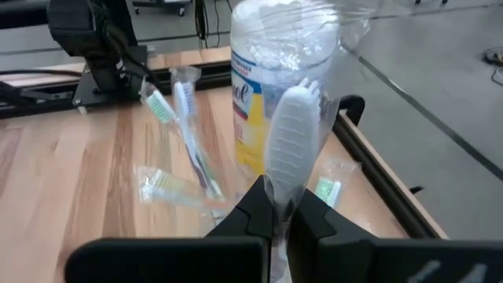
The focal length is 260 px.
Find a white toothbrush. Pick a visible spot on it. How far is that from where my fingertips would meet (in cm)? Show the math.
Where the fingertips would meet: at (275, 185), depth ≈ 10.9 cm
White toothbrush: at (292, 145), depth ≈ 7.8 cm
Ahead = object depth - fingertip depth = 7.8 - 10.9 = -3.1 cm
Right of the fingertips ≈ 0.2 cm
Down from the fingertips ≈ -1.8 cm
Distance = √(ahead² + right² + down²) = √((-3.1)² + 0.2² + (-1.8)²) = 3.6 cm
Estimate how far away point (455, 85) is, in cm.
214.2
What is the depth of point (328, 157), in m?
0.400
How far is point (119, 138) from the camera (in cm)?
41.8
